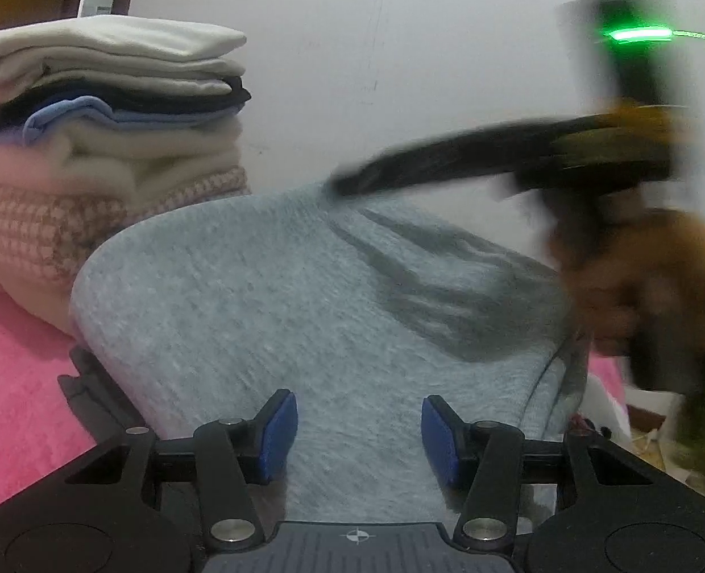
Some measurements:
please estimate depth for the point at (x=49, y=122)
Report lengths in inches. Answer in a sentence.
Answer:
The point at (x=49, y=122) has a depth from the camera of 7.1 in.
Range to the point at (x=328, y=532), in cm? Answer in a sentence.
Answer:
The camera sees the point at (x=328, y=532) at a depth of 6.2 cm.
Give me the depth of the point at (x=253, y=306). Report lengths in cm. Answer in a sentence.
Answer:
The point at (x=253, y=306) has a depth from the camera of 18.6 cm.
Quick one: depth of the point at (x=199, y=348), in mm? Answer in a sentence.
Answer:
Along the camera's viewing axis, the point at (x=199, y=348) is 163 mm out.
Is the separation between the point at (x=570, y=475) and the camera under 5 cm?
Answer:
no
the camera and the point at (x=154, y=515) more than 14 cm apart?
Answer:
no
